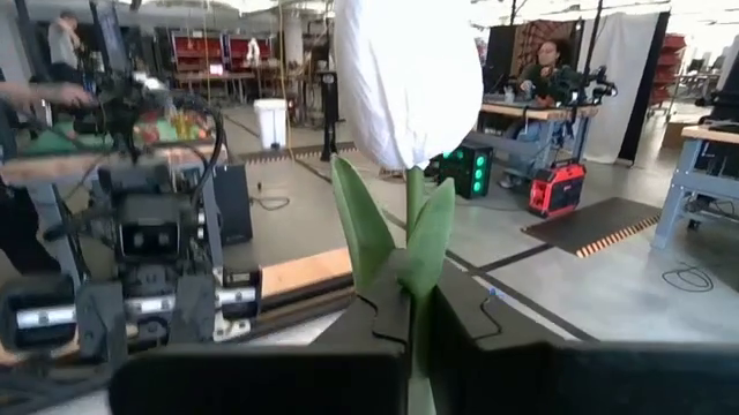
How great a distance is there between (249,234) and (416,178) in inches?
107.78

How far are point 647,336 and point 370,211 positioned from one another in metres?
2.354

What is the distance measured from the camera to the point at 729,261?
257.6 cm

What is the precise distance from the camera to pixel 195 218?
338 millimetres

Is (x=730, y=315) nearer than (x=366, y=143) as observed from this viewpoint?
No

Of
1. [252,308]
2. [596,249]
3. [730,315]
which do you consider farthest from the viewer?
[596,249]

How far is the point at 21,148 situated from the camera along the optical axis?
1.577 m

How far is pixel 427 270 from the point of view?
0.085 metres

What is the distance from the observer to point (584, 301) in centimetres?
214.5

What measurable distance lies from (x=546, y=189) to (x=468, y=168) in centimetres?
73.9

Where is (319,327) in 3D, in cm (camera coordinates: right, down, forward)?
(-7.3, 18.4, 56.4)

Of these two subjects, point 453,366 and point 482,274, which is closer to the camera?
point 453,366

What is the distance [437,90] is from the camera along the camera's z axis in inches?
3.79

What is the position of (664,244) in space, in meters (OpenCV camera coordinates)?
(2.211, 0.293, 2.761)

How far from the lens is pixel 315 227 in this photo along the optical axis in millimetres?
2976

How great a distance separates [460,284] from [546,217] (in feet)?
11.475

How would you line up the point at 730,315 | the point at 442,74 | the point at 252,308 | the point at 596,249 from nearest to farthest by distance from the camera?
the point at 442,74
the point at 252,308
the point at 730,315
the point at 596,249

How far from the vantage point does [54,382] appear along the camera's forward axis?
44.1 centimetres

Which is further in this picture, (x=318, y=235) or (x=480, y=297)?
(x=318, y=235)

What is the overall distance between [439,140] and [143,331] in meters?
0.320

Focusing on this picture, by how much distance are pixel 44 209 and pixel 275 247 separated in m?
1.352

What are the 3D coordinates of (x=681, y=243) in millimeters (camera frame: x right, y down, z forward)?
(2396, 292, 2826)

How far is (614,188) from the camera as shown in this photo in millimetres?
3911
